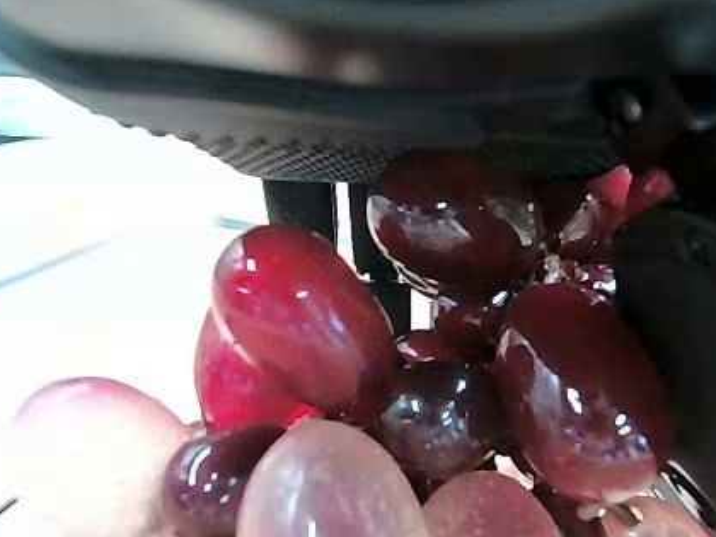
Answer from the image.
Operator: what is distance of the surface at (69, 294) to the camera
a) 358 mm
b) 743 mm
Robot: a
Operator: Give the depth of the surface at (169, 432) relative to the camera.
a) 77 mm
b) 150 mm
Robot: a
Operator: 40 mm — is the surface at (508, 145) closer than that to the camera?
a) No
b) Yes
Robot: a
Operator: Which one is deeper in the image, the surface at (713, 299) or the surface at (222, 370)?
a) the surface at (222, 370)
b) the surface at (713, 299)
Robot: a
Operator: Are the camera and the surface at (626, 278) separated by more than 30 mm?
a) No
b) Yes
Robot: b
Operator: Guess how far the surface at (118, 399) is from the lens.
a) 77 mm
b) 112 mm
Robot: a
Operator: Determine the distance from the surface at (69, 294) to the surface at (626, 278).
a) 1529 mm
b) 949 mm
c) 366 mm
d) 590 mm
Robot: c
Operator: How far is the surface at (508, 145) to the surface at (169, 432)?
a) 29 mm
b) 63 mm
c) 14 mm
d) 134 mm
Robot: b
